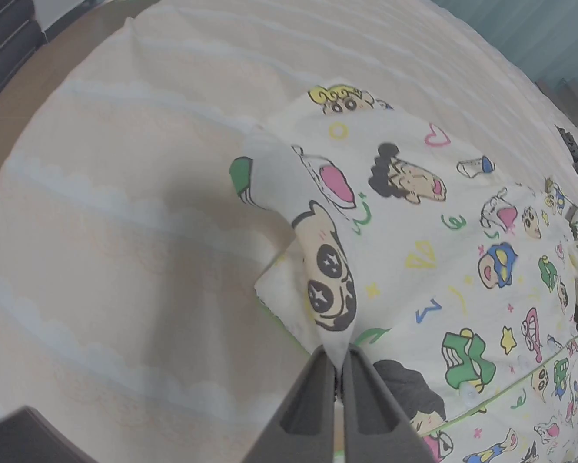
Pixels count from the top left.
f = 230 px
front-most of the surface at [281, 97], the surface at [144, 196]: surface at [144, 196]
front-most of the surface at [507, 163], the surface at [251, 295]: surface at [251, 295]
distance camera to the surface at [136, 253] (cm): 10.6
